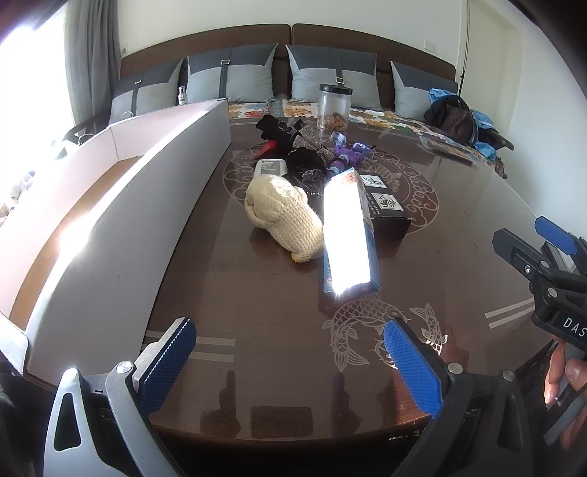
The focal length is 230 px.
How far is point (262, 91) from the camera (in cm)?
103.4
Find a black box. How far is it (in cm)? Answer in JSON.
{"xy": [390, 219], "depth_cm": 21.3}
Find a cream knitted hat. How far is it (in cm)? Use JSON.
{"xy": [276, 206], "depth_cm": 20.7}
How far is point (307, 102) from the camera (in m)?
1.067
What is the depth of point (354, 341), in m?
0.161
